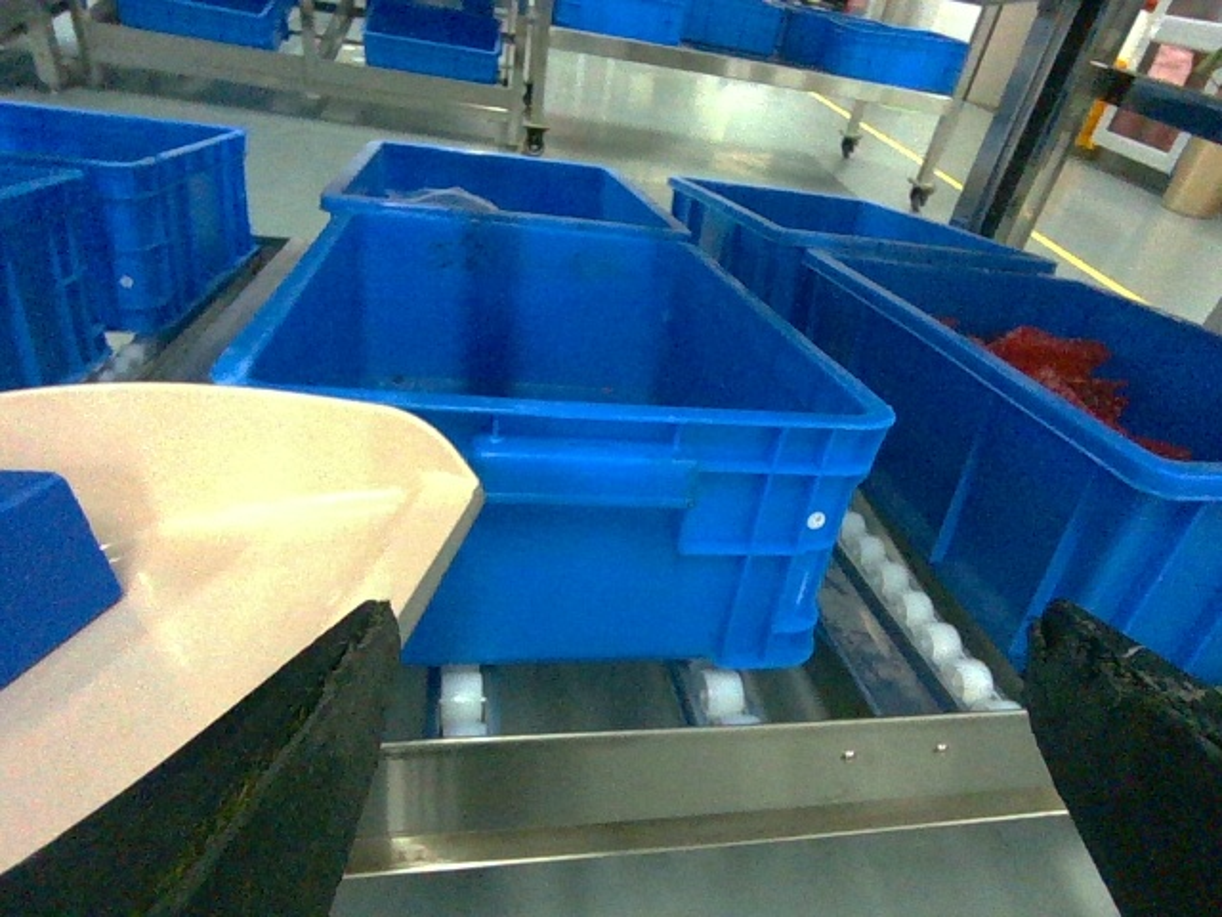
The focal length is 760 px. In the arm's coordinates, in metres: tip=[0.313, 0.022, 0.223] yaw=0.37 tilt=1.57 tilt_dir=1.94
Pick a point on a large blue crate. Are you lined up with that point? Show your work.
Large blue crate: pixel (575, 423)
Where the gripper would land if lowered straight down: below the image
Gap right in the image ≈ -0.020 m
Gap up in the image ≈ 0.224 m
Image right, in the arm's axes = (cos(yaw), sin(yaw)) = (cos(0.37), sin(0.37)) = (0.932, 0.362)
Image up, in the arm's axes = (-sin(yaw), cos(yaw)) = (-0.362, 0.932)
Move = gap right · image right + gap up · image up = -0.020 · (0.932, 0.362) + 0.224 · (-0.362, 0.932) = (-0.100, 0.202) m
Target = tip + move = (0.313, 0.022) + (-0.100, 0.202) = (0.213, 0.224) m
Length of the move = √((-0.100)² + 0.202²) = 0.225 m
Lined up (within 0.02 m)? 0.225 ≥ 0.02, so no
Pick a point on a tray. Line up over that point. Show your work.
Tray: pixel (231, 537)
Where the gripper would land if lowered straight down: below the image
Gap right in the image ≈ -0.136 m
Gap up in the image ≈ 0.147 m
Image right, in the arm's axes = (cos(yaw), sin(yaw)) = (cos(0.37), sin(0.37)) = (0.932, 0.362)
Image up, in the arm's axes = (-sin(yaw), cos(yaw)) = (-0.362, 0.932)
Move = gap right · image right + gap up · image up = -0.136 · (0.932, 0.362) + 0.147 · (-0.362, 0.932) = (-0.180, 0.088) m
Target = tip + move = (0.313, 0.022) + (-0.180, 0.088) = (0.133, 0.110) m
Length of the move = √((-0.180)² + 0.088²) = 0.200 m
Already lined up (within 0.02 m)? 0.200 ≥ 0.02, so no
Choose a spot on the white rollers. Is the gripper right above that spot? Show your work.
White rollers: pixel (461, 698)
Where the gripper would land if lowered straight down: below the image
Gap right in the image ≈ -0.057 m
Gap up in the image ≈ 0.210 m
Image right, in the arm's axes = (cos(yaw), sin(yaw)) = (cos(0.37), sin(0.37)) = (0.932, 0.362)
Image up, in the arm's axes = (-sin(yaw), cos(yaw)) = (-0.362, 0.932)
Move = gap right · image right + gap up · image up = -0.057 · (0.932, 0.362) + 0.210 · (-0.362, 0.932) = (-0.129, 0.175) m
Target = tip + move = (0.313, 0.022) + (-0.129, 0.175) = (0.184, 0.197) m
Length of the move = √((-0.129)² + 0.175²) = 0.217 m
Lined up (within 0.02 m)? 0.217 ≥ 0.02, so no
